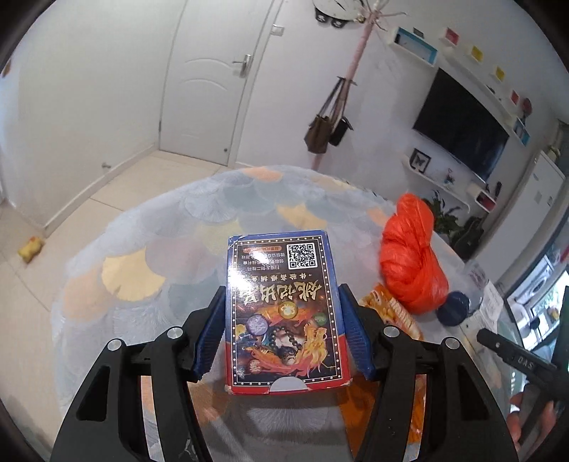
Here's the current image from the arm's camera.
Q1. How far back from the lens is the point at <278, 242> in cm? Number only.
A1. 12.9

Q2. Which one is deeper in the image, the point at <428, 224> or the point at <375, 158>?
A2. point at <375, 158>

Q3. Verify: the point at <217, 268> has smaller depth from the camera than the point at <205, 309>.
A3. nope

